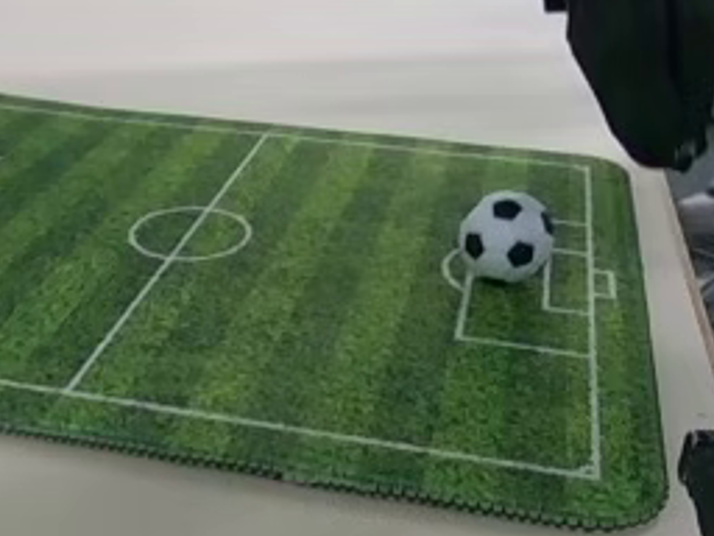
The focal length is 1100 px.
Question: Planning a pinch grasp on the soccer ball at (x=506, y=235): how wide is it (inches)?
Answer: 0.9 inches

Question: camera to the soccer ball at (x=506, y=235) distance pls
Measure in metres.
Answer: 0.266 metres

